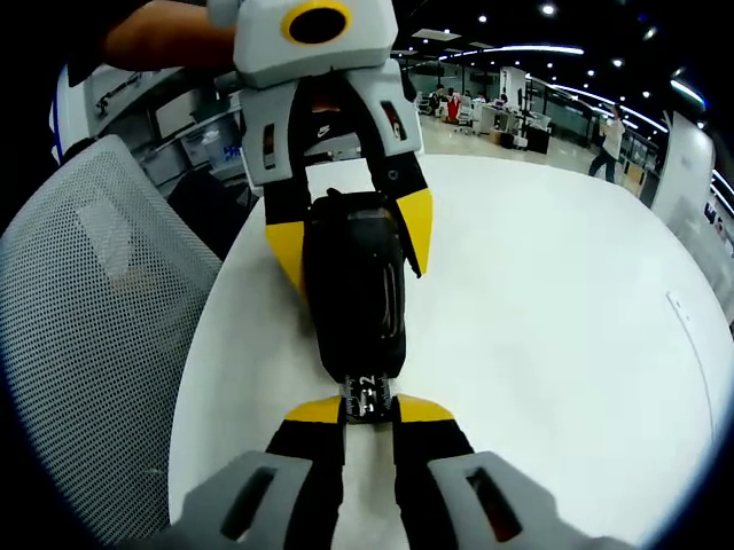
Estimate, in the real 3D scene, the distance from point (396, 75) to the blade @ (367, 398). Measure in mm. Roughly is fine.
=> 173
Which one is more in the foreground, point (499, 313) or point (377, 466)?
=> point (377, 466)
What's the straight distance from point (377, 466) over to point (499, 313)? Measure in mm. Roughly is fine.
=> 135
